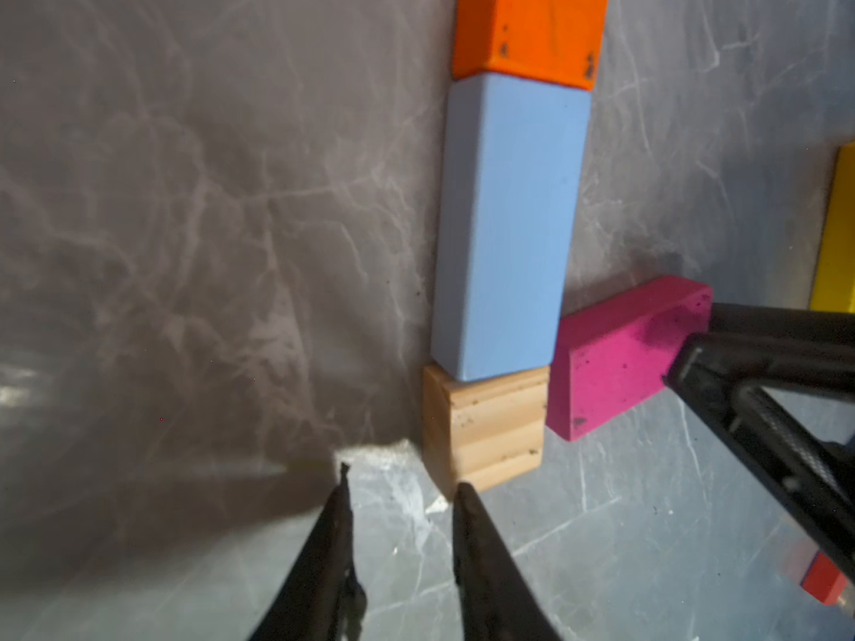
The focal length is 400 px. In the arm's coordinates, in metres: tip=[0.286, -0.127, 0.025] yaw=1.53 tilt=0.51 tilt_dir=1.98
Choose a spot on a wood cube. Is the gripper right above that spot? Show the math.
Wood cube: at (486, 424)
Spot straight below the gripper: (386, 474)
Error right in the picture ~ 0.020 m
Error up in the picture ~ 0.017 m
Picture right, in the arm's axes = (cos(yaw), sin(yaw)) = (cos(1.53), sin(1.53)) = (0.041, 0.999)
Picture up, in the arm's axes = (-sin(yaw), cos(yaw)) = (-0.999, 0.041)
Move = error right * picture right + error up * picture up = 0.020 * (0.041, 0.999) + 0.017 * (-0.999, 0.041) = (-0.016, 0.021) m
Goal = tip + move = (0.286, -0.127) + (-0.016, 0.021) = (0.270, -0.106) m
Distance to move = sqrt((-0.016)**2 + 0.021**2) = 0.026 m
Lined up (within 0.02 m)? 0.026 >= 0.02, so no
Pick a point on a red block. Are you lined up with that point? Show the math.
Red block: at (822, 580)
Spot straight below the gripper: (386, 474)
Error right in the picture ~ 0.356 m
Error up in the picture ~ -0.212 m
Picture right, in the arm's axes = (cos(yaw), sin(yaw)) = (cos(1.53), sin(1.53)) = (0.041, 0.999)
Picture up, in the arm's axes = (-sin(yaw), cos(yaw)) = (-0.999, 0.041)
Move = error right * picture right + error up * picture up = 0.356 * (0.041, 0.999) + (-0.212) * (-0.999, 0.041) = (0.226, 0.347) m
Goal = tip + move = (0.286, -0.127) + (0.226, 0.347) = (0.512, 0.220) m
Distance to move = sqrt(0.226**2 + 0.347**2) = 0.414 m
Lined up (within 0.02 m)? 0.414 >= 0.02, so no
